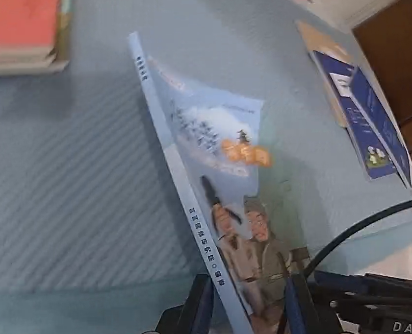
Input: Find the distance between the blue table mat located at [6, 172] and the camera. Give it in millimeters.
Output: 151
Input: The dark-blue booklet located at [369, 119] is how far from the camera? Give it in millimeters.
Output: 448
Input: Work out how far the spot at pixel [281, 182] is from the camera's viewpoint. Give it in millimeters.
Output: 270
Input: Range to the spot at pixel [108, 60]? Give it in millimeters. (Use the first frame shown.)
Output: 223
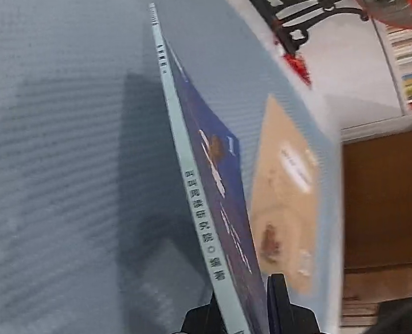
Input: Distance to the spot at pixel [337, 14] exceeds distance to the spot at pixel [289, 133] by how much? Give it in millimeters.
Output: 65
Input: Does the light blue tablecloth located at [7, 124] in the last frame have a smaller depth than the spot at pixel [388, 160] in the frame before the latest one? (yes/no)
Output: yes
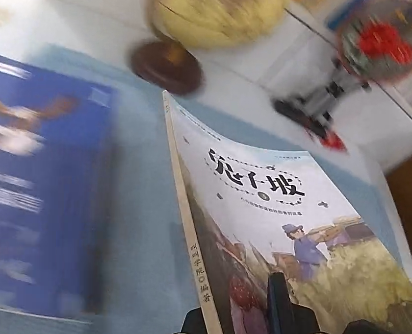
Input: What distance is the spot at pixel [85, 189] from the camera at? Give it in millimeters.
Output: 218
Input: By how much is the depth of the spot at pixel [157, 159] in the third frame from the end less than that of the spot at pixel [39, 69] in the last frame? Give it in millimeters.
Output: 46
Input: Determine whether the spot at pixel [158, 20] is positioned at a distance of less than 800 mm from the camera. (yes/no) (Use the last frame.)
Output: yes
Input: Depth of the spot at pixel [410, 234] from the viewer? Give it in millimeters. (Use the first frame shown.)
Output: 403
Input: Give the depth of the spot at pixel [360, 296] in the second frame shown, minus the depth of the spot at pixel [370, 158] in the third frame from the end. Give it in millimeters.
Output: 295
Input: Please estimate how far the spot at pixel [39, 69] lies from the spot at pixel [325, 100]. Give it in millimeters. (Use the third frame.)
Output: 521
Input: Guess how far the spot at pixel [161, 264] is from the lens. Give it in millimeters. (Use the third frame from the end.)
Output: 179
